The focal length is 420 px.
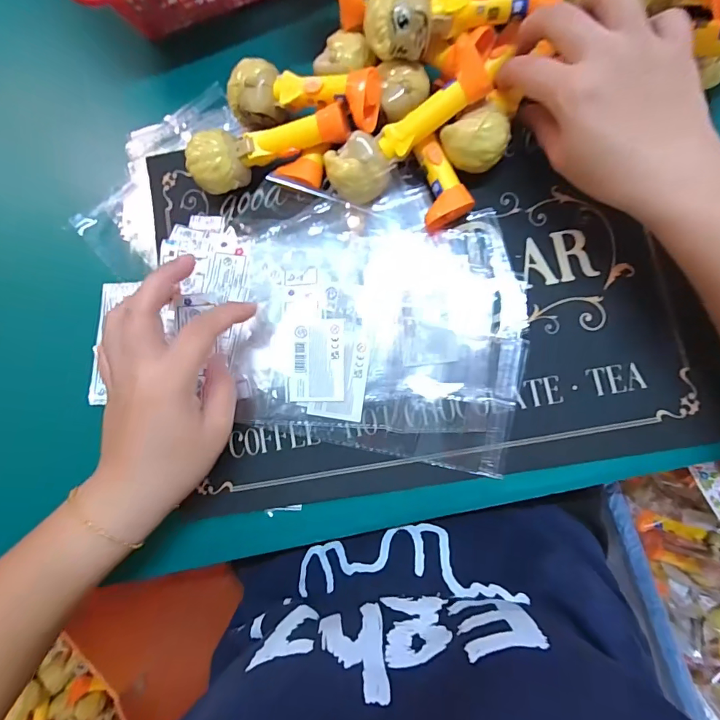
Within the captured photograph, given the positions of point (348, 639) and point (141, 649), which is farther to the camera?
point (141, 649)

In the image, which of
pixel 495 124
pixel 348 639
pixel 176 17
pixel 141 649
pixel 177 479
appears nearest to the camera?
pixel 348 639

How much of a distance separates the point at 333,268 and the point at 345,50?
159 millimetres

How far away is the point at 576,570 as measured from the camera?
0.332m

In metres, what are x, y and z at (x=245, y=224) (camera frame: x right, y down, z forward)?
(-0.091, -0.108, 0.339)

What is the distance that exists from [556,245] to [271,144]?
0.729 ft

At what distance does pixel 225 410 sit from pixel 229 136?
0.199m

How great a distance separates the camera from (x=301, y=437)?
1.025ft

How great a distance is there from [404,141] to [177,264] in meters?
0.175

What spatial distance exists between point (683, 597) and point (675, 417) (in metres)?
0.570

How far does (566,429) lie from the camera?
29.3 centimetres

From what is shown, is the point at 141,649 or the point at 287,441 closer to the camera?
the point at 287,441

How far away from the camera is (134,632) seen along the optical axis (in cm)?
52.2

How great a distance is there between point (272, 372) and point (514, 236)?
208mm

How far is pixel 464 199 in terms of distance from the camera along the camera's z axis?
306mm

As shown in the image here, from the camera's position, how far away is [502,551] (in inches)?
12.43

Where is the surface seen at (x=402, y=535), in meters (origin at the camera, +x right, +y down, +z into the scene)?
(0.032, 0.134, 0.322)

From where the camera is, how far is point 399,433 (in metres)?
0.303

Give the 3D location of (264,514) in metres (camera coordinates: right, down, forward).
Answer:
(-0.069, 0.113, 0.308)

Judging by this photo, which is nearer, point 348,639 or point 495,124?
point 348,639

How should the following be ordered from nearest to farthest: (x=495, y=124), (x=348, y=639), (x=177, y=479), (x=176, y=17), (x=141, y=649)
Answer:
(x=348, y=639), (x=177, y=479), (x=495, y=124), (x=176, y=17), (x=141, y=649)

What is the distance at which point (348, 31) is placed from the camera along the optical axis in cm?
31.3

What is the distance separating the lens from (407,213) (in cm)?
32.2
